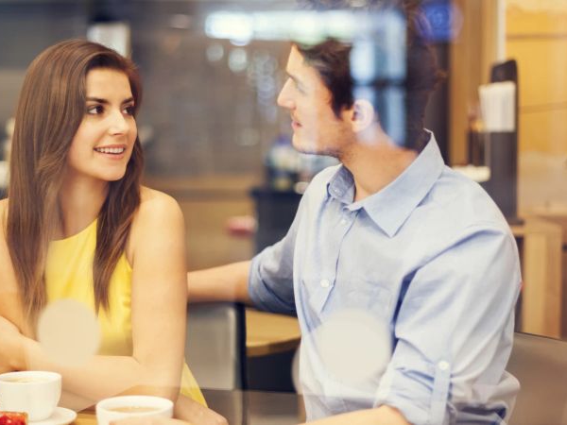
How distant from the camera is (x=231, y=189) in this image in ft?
23.0

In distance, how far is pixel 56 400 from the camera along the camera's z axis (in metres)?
1.46

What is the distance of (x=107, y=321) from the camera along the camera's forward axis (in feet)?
5.04

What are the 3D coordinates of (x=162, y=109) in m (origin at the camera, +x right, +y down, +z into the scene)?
(-0.73, -0.63, 5.41)

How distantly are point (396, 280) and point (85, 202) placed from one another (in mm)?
536

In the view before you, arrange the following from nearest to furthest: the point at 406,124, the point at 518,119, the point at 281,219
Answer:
the point at 406,124, the point at 281,219, the point at 518,119

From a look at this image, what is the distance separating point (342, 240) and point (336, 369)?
0.70 feet

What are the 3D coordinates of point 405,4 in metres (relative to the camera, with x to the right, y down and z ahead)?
(0.19, -0.33, 1.43)

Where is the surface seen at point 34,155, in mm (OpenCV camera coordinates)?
(-422, -97, 1506)

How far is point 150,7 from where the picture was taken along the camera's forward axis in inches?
239

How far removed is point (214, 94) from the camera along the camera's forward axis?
7.17 m

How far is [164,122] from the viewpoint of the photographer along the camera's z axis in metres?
6.52

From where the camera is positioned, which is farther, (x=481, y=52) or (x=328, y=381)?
(x=481, y=52)

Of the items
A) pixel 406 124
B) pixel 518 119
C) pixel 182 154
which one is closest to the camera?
pixel 406 124

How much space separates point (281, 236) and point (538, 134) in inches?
32.6

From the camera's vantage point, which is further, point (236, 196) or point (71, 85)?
point (236, 196)

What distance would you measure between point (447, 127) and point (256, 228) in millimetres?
493

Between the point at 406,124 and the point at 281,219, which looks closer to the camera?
the point at 406,124

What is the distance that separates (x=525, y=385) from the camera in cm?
148

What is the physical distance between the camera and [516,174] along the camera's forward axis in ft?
6.52

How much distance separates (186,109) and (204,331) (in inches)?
249

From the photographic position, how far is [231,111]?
7.18m

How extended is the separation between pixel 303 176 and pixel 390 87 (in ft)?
1.59
